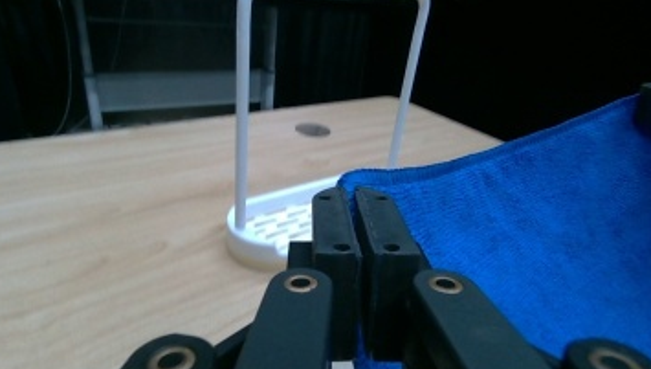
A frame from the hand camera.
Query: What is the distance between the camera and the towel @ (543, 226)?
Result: I'd estimate 20.9 cm.
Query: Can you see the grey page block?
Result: no
